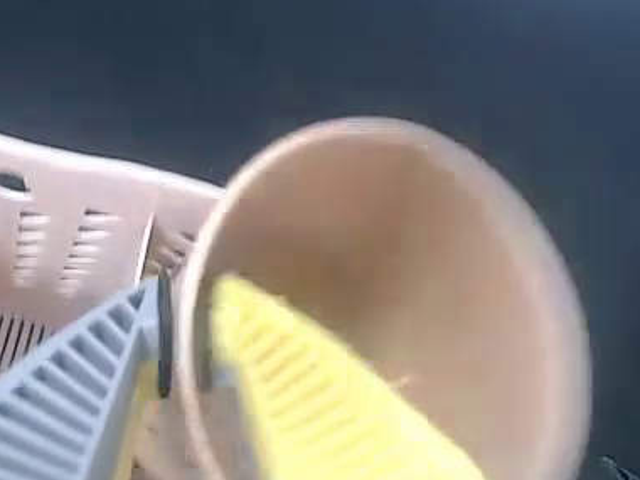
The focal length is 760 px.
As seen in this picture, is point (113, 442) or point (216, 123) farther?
point (216, 123)

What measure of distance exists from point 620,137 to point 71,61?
0.303m

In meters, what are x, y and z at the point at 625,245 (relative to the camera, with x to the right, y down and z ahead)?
(0.161, 0.002, 0.427)

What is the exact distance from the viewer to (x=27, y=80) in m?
0.328

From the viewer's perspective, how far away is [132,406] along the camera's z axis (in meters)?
0.109

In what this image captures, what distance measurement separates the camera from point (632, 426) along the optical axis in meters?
0.395

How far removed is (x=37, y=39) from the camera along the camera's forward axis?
0.335 m

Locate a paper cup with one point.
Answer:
[401, 283]

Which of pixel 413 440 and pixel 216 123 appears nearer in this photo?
pixel 413 440

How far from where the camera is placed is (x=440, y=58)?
41.7cm

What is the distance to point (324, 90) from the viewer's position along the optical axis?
0.385 metres

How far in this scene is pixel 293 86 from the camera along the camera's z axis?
14.91 inches

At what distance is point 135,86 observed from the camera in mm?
347

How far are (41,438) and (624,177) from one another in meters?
0.406

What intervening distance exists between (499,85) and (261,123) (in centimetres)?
14.3

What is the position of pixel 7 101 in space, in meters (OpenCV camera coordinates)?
(-0.137, -0.060, 0.322)

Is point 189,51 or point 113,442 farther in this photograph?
point 189,51

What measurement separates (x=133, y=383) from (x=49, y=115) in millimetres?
248
